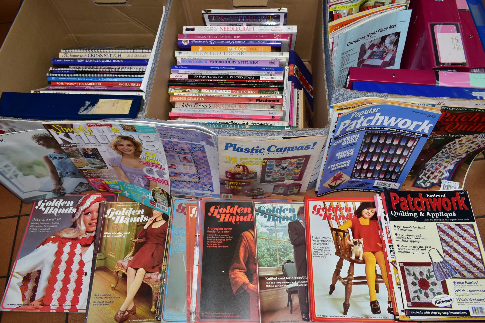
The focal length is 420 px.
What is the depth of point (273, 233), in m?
1.044
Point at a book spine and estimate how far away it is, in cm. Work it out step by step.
Location: (223, 91)
Endpoints: (168, 89), (281, 92)
Apparent span = √((281 - 168)² + (92 - 89)²) = 113 px
Actual span ≈ 26.4 cm
Depth = focal length × actual span / apparent span = 420 × 26.4 / 113 = 98.1 cm
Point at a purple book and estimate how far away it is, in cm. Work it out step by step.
Location: (235, 36)
Endpoints: (178, 36), (289, 37)
Apparent span = √((289 - 178)² + (37 - 36)²) = 111 px
Actual span ≈ 27.0 cm
Depth = focal length × actual span / apparent span = 420 × 27.0 / 111 = 102.2 cm
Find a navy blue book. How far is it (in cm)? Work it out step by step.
Location: (99, 61)
Endpoints: (52, 61), (147, 61)
Apparent span = 147 - 52 = 95 px
Actual span ≈ 23.7 cm
Depth = focal length × actual span / apparent span = 420 × 23.7 / 95 = 104.8 cm
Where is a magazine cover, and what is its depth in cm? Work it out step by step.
Location: (118, 159)
Endpoints: (45, 122), (169, 188)
Apparent span = √((169 - 45)² + (188 - 122)²) = 140 px
Actual span ≈ 32.5 cm
Depth = focal length × actual span / apparent span = 420 × 32.5 / 140 = 97.5 cm
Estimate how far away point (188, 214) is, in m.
1.074
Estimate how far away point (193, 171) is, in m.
1.017
